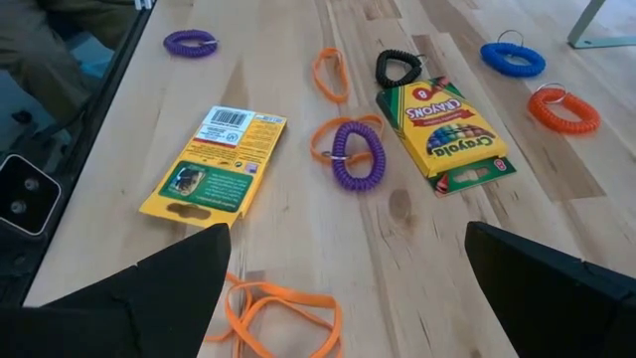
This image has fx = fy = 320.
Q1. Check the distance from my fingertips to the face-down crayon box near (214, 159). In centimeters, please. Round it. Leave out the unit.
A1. 17

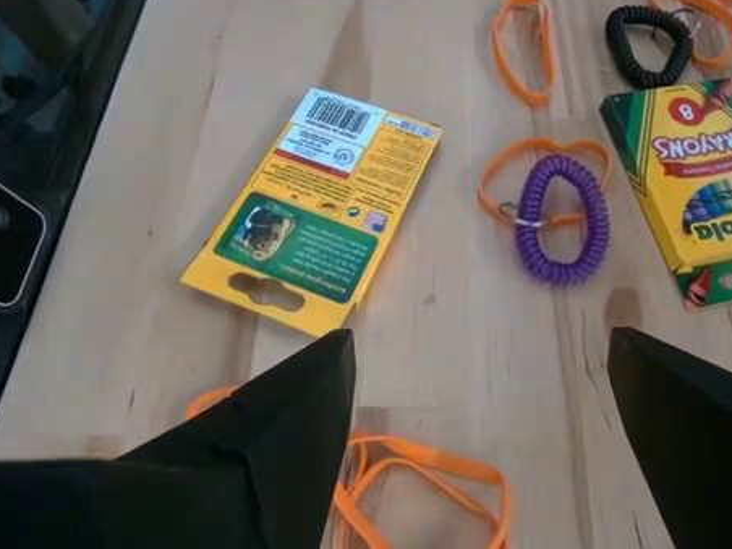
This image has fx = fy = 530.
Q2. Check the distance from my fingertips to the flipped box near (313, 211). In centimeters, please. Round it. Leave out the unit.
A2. 14

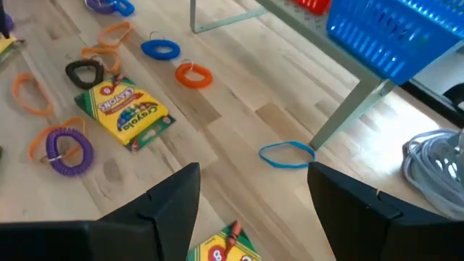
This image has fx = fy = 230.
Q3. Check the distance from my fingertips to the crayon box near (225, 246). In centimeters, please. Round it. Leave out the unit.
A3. 16

